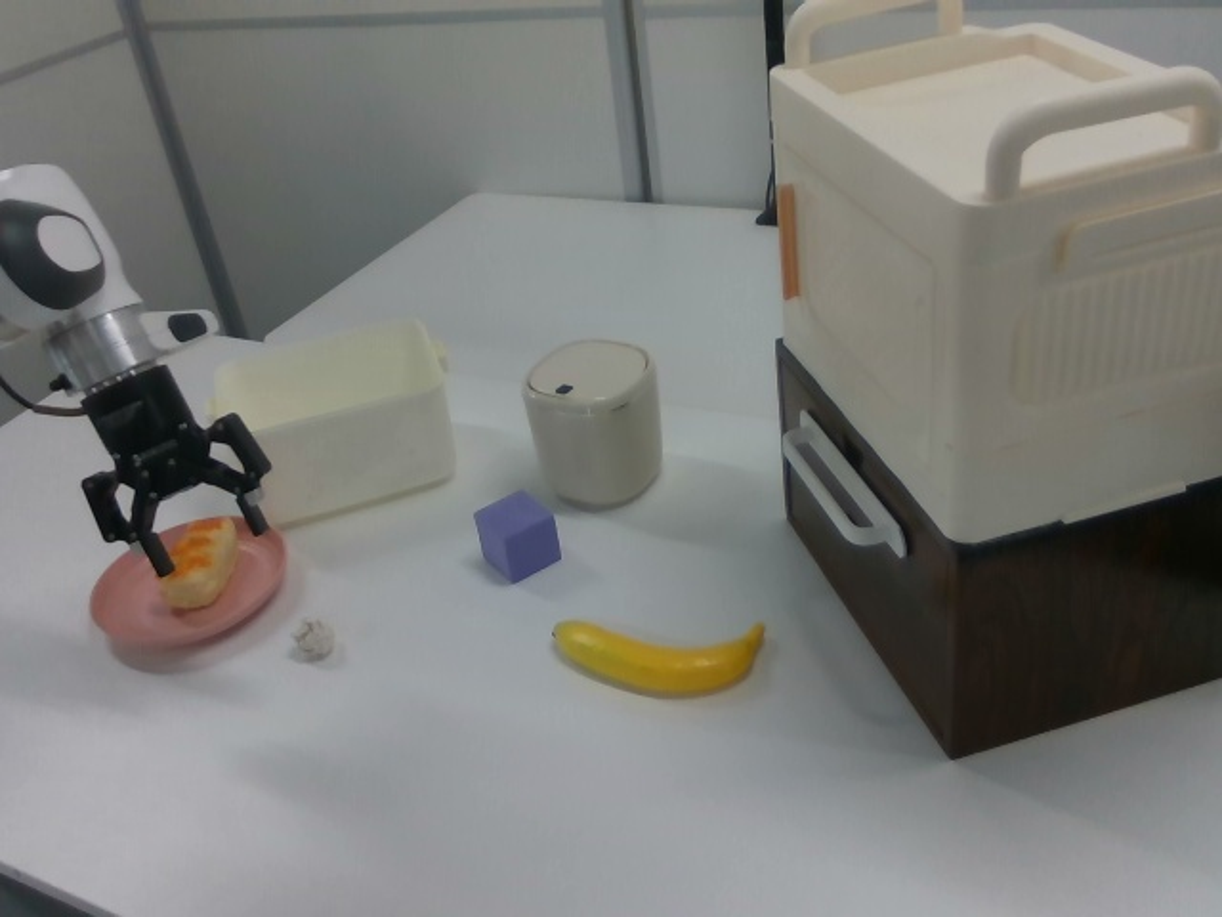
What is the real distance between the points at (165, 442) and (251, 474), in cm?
7.7
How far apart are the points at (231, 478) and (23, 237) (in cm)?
24.9
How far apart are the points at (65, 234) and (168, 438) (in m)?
0.186
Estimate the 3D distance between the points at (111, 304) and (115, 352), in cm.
4.0
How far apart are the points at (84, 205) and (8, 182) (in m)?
0.063
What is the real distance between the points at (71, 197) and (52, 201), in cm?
2.6
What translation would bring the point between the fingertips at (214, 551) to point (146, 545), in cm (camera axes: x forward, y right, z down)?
-1.1, -5.5, -0.6
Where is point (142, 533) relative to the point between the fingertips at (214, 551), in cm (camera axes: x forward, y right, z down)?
-1.2, -5.8, -1.6
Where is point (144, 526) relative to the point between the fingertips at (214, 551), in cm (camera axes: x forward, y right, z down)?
-1.3, -5.6, -2.2
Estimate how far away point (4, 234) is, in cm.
83.0
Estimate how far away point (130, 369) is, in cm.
95.5
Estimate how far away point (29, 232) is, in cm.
84.1
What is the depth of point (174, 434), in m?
0.975
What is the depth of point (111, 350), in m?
0.935
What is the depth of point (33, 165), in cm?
92.1
